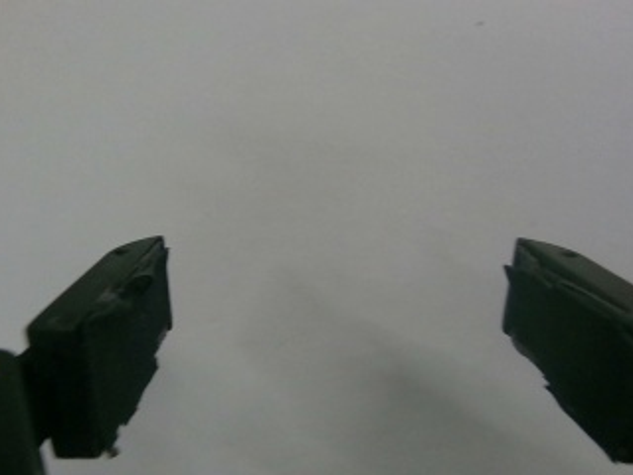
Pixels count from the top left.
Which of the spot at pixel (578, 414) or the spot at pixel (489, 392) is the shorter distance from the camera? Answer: the spot at pixel (578, 414)
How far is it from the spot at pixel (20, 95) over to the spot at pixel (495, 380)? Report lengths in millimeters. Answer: 210 millimeters
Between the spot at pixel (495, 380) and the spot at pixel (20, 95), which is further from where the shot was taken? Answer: the spot at pixel (20, 95)
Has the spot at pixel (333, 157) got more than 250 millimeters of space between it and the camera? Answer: no
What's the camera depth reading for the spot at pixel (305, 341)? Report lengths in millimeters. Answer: 130 millimeters
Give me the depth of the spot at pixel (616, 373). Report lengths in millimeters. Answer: 65 millimeters
